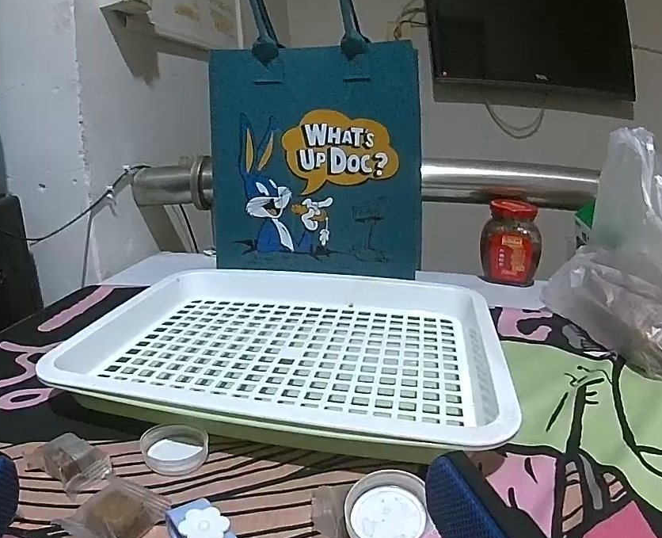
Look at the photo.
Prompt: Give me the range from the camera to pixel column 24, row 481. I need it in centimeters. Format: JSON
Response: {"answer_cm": 22.2}

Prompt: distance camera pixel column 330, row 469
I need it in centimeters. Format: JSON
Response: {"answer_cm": 26.3}

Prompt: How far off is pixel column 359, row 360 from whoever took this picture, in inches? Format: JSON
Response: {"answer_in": 14.7}

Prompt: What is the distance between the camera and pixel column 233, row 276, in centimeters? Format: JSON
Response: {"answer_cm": 50.6}

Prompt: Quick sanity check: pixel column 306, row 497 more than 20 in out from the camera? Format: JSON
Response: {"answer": false}

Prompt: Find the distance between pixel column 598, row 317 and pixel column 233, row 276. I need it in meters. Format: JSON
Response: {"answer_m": 0.377}

